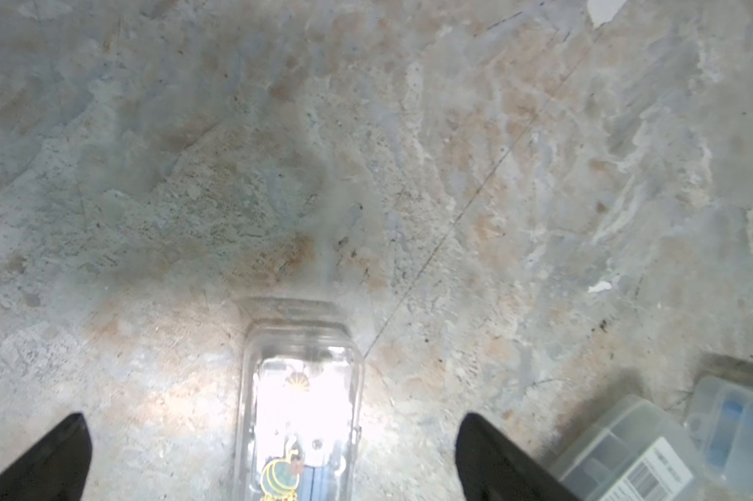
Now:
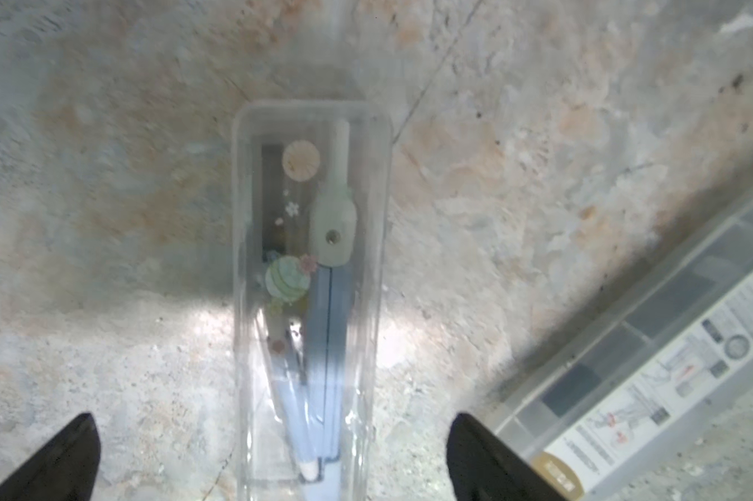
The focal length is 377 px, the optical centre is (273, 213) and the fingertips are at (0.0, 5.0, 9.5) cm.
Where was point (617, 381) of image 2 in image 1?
out of view
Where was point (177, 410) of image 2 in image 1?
out of view
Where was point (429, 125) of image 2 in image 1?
[390, 346]
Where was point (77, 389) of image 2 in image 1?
out of view
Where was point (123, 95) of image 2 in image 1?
[158, 315]
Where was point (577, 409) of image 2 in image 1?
out of view
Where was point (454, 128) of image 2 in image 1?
[409, 349]
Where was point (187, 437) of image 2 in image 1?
out of view
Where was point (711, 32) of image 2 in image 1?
[582, 291]
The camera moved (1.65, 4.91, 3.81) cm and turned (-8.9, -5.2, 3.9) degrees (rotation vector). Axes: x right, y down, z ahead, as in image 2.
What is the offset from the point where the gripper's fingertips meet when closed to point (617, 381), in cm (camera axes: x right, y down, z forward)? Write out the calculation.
Same point in image 1: out of view, so can't triangulate
Estimated depth ≈ 11.8 cm
Right of the camera ≈ 10.9 cm
Down from the camera ≈ 5.0 cm
From the fingertips = (right, down, depth) − fingertips = (10.9, 5.0, 11.8) − (0.0, 5.0, 9.5) = (10.9, 0.0, 2.3) cm
Is that point where the fingertips would close? no
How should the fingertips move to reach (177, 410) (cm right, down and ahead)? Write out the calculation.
Same point in image 1: out of view, so can't triangulate
Estimated depth ≈ 13.6 cm
Right of the camera ≈ -3.4 cm
Down from the camera ≈ 6.7 cm
From the fingertips = (right, down, depth) − fingertips = (-3.4, 6.7, 13.6) − (0.0, 5.0, 9.5) = (-3.4, 1.7, 4.1) cm
Is that point where the fingertips would close? no
